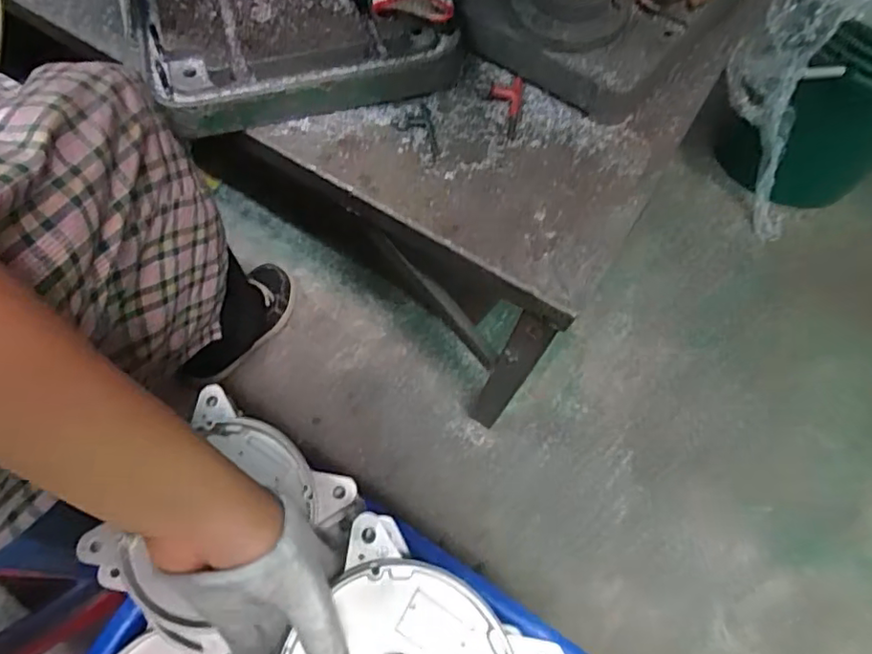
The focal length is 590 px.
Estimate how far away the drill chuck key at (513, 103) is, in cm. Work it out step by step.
Opposite edges: (513, 76), (508, 138)
Actual span ≈ 6.4 cm
Apparent span = sqrt((513 - 508)^2 + (138 - 76)^2) = 62 px
Distance = focal length * actual span / apparent span = 590 * 6.4 / 62 = 60.9 cm
